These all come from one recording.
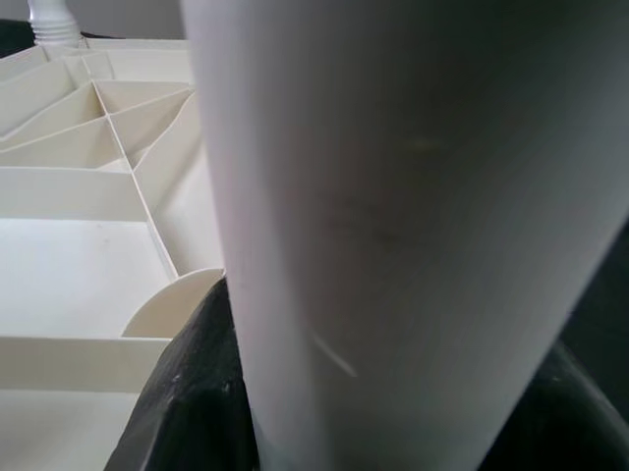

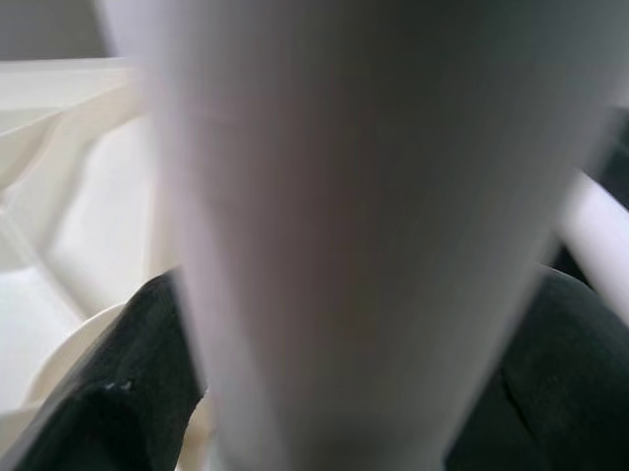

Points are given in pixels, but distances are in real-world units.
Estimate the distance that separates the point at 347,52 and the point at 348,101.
0.3 inches

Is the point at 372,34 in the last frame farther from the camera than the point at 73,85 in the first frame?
Nope

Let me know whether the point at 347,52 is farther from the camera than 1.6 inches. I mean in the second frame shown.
Yep

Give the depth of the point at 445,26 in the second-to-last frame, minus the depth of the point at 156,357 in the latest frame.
-0.8 inches

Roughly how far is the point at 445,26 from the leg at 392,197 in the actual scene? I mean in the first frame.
0.8 inches

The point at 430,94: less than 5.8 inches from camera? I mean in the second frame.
Yep

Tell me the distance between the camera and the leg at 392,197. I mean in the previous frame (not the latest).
2.0 inches

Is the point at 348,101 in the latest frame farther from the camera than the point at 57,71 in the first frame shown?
Nope

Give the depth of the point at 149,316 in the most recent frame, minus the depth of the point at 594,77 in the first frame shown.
0.8 inches

